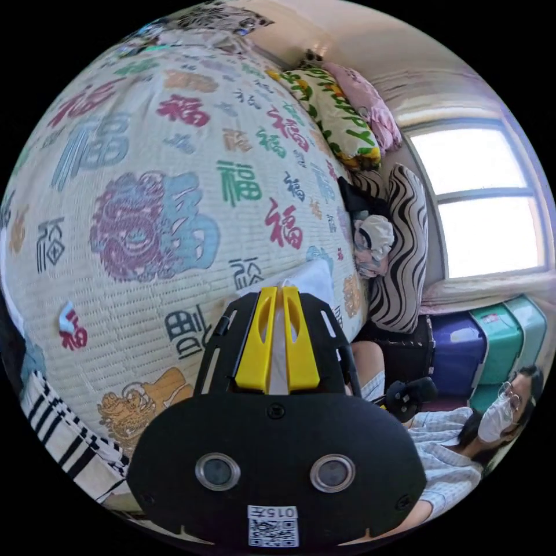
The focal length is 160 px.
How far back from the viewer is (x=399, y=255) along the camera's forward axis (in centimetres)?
58.9

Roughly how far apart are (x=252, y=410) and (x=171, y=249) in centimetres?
19.2

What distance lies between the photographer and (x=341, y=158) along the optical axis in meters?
0.683

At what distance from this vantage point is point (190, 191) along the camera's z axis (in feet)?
0.607

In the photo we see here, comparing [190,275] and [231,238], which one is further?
[231,238]

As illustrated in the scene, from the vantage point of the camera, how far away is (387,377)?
0.625 meters

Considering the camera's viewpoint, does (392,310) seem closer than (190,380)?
No

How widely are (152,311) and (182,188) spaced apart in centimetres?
16.5

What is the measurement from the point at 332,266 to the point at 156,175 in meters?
0.439

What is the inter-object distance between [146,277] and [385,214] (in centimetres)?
87.2

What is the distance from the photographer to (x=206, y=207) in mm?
202

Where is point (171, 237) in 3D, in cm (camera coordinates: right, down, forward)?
(-13.3, -5.8, 16.7)

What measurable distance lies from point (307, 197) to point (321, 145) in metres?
0.445

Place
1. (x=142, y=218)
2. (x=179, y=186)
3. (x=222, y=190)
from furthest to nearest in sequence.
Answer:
1. (x=222, y=190)
2. (x=179, y=186)
3. (x=142, y=218)

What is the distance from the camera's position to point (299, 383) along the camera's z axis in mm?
59

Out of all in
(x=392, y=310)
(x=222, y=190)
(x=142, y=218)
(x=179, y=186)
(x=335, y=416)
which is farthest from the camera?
(x=392, y=310)

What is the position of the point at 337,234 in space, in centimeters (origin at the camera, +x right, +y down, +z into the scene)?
(18.8, -16.2, 49.3)

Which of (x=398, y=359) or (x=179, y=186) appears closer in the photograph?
(x=179, y=186)

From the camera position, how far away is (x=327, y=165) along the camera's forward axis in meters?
0.546

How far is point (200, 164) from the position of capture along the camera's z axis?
193 millimetres

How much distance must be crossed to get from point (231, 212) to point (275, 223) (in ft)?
0.300

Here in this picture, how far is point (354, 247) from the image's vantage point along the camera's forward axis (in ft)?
2.005

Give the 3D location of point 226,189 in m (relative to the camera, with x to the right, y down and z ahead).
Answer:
(-0.084, -0.152, 0.225)
